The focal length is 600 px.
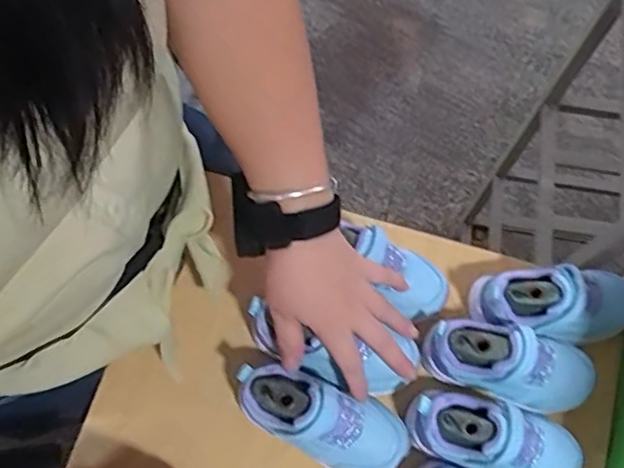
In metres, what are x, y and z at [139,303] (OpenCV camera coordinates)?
(-0.130, 0.053, 0.464)

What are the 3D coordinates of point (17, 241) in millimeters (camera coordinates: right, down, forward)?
(-128, 4, 270)

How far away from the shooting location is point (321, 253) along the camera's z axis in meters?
0.451

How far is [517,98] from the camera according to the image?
1.558 m

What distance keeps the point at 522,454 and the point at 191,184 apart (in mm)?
353

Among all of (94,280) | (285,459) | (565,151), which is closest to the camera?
(94,280)

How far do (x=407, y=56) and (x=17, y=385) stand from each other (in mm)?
1405

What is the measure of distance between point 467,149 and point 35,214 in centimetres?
136.4

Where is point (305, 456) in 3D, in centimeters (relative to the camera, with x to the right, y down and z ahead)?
(-0.6, 20.8, 56.0)

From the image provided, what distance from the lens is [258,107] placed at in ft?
1.403

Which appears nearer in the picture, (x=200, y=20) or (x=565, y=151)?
(x=200, y=20)

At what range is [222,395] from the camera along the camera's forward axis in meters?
0.575

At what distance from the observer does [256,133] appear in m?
0.435

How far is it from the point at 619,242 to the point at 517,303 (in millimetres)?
355

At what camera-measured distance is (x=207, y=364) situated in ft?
1.894

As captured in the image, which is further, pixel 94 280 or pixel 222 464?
pixel 222 464

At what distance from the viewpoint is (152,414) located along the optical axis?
57.3cm

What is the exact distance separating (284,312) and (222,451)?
0.179m

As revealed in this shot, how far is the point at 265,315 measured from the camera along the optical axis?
20.61 inches

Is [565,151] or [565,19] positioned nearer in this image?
[565,151]

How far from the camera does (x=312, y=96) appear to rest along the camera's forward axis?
1.449 ft

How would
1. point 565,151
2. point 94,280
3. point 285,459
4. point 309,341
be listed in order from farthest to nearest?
point 565,151
point 285,459
point 309,341
point 94,280

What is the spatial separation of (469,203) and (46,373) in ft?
3.880
